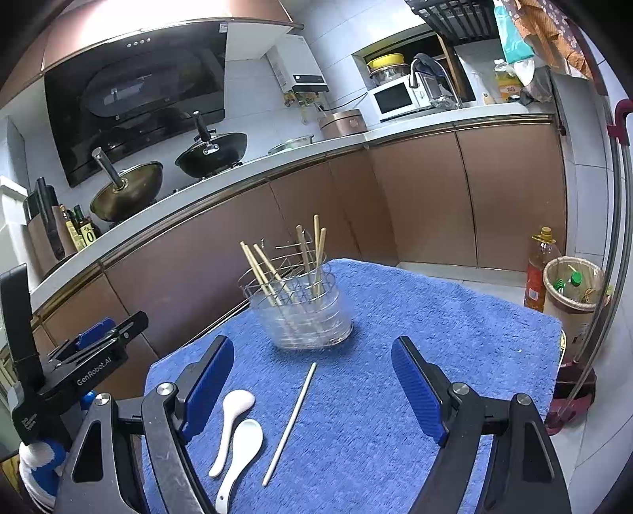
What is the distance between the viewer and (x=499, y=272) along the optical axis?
0.873 m

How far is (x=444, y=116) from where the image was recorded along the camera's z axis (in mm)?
696

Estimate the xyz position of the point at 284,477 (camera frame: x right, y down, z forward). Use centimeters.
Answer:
(-3.1, 21.7, 19.4)

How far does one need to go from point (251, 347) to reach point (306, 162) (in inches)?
26.62

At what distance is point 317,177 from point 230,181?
35.2cm

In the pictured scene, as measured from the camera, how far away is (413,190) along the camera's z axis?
1.011 meters

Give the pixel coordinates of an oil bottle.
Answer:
[540,269]

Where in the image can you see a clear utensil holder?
(302, 308)

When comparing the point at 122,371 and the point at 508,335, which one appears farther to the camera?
the point at 122,371

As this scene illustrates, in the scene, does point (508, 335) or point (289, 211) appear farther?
point (289, 211)

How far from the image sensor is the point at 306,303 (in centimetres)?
32.5

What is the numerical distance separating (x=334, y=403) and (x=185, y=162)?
95.1 centimetres

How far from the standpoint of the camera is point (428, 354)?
0.280 metres

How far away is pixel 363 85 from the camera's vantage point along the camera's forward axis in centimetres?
128.5

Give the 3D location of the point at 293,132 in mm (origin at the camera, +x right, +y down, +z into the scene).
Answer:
(-131, -947, 1411)

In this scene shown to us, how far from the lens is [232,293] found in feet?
2.279

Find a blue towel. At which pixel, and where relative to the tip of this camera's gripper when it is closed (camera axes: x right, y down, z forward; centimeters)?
(395, 316), offset (13.2, 3.0, 24.4)

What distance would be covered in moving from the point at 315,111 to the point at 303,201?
115.0 cm

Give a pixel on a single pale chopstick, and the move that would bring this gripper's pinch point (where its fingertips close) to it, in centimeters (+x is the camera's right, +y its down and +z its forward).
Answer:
(290,423), offset (-2.8, 14.5, 12.9)

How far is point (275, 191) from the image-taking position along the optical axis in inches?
29.63

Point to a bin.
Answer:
(575,292)
